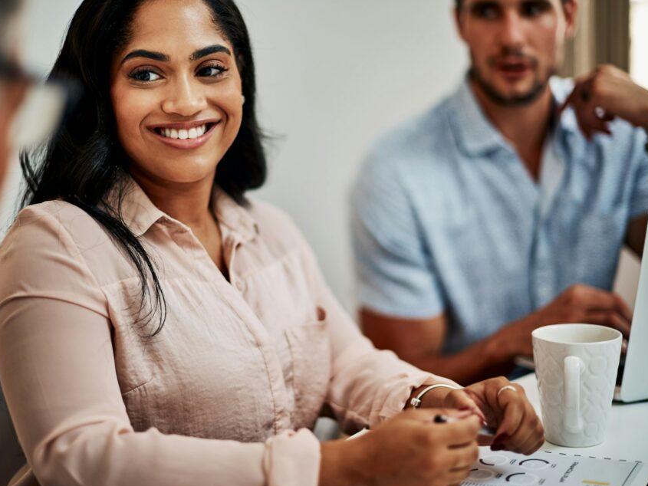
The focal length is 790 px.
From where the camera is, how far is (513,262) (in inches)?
67.4

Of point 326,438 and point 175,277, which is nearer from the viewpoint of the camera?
point 175,277

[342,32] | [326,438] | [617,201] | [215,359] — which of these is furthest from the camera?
[342,32]

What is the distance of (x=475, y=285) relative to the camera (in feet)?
5.56

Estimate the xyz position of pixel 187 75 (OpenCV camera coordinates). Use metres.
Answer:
(-0.16, -0.19, 0.90)

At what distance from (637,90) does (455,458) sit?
1000 millimetres

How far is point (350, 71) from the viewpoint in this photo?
6.39ft

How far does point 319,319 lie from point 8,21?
70cm

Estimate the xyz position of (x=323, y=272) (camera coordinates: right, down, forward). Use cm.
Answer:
(0, 7, 197)

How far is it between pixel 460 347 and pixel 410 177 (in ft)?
1.20

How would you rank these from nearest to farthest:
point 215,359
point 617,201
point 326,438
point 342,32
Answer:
point 215,359
point 326,438
point 617,201
point 342,32

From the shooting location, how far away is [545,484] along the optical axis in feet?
2.41

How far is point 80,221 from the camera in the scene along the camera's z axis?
2.77 ft

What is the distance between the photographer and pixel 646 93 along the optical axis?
1431mm

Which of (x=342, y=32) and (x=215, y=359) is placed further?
(x=342, y=32)

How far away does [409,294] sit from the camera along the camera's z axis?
1.61 m

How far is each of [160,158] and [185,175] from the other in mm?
38

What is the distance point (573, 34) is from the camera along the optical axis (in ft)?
7.82

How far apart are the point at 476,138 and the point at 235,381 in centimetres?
98

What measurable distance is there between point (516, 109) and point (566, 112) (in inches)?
4.1

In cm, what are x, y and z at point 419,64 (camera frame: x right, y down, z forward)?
(26, -48, 212)

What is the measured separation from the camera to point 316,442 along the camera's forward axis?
2.30 feet

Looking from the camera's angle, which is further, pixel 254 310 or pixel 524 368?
pixel 524 368
